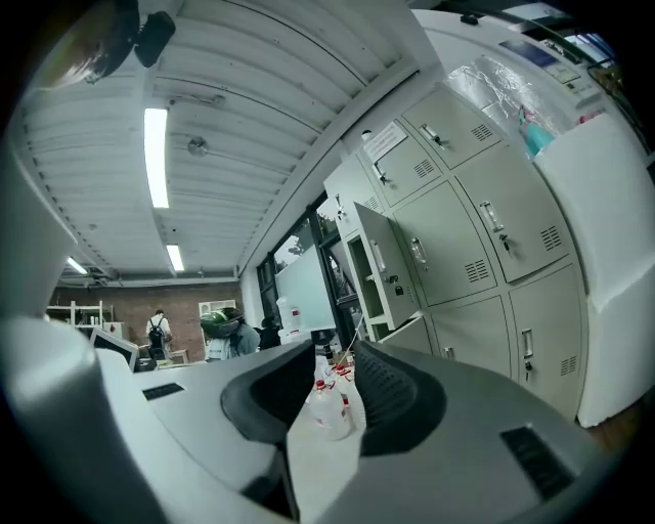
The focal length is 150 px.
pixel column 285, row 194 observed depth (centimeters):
227.7
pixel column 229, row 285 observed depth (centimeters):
442.9
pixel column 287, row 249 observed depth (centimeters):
308.5
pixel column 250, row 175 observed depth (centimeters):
188.6
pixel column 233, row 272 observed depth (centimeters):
453.8
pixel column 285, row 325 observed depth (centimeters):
184.8
